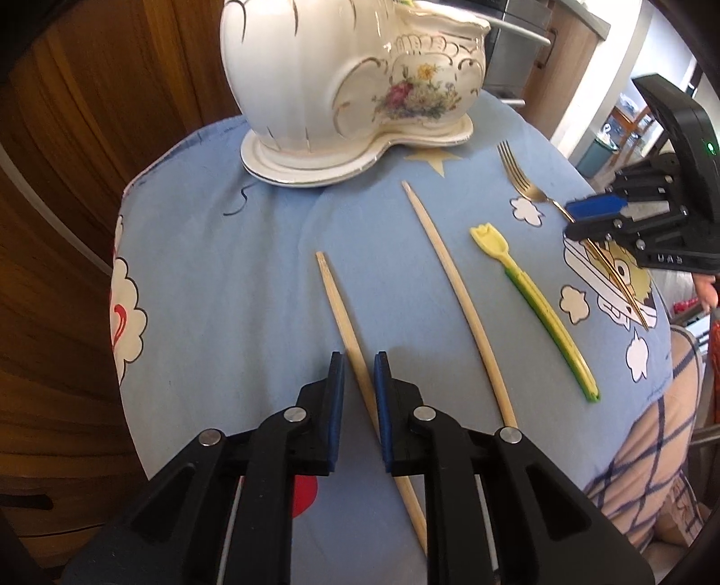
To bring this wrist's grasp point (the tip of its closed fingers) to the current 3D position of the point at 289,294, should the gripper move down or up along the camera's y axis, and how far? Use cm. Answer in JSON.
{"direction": "up", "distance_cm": 3.5}

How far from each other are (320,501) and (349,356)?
0.072 m

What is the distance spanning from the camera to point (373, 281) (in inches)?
5.71

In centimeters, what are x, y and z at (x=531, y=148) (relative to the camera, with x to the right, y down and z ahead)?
(18.2, -15.2, 21.5)

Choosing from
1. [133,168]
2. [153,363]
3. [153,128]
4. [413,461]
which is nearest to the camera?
[413,461]

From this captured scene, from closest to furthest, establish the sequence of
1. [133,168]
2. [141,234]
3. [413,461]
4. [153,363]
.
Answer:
[413,461], [153,363], [141,234], [133,168]

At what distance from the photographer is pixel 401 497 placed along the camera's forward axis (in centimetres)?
10.2

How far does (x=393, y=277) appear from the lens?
14.7cm

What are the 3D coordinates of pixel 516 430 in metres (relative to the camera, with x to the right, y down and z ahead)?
(0.047, 0.040, 0.064)

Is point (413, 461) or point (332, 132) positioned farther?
point (332, 132)

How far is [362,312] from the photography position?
0.452 ft

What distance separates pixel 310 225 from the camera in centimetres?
15.7

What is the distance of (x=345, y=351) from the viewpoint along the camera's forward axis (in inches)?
5.08

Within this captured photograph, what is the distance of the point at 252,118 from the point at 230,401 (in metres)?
0.147

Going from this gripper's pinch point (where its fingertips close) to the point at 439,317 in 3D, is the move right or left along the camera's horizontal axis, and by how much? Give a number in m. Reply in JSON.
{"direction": "right", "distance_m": 0.043}

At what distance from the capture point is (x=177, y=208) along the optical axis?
154 mm

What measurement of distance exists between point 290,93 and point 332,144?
0.044 meters

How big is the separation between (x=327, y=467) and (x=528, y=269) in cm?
16.3

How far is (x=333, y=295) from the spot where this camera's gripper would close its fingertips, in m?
0.038

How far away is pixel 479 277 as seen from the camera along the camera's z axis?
150mm

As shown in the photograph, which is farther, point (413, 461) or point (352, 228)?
point (352, 228)

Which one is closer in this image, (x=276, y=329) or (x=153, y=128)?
(x=276, y=329)

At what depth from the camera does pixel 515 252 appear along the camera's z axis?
160 mm

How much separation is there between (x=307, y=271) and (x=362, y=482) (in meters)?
0.109

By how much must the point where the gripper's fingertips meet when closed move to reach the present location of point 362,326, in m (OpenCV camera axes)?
(0.003, -0.020, 0.004)

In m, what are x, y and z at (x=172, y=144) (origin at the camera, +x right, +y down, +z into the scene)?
(-0.256, -0.210, 0.280)

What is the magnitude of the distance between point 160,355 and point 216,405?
45 millimetres
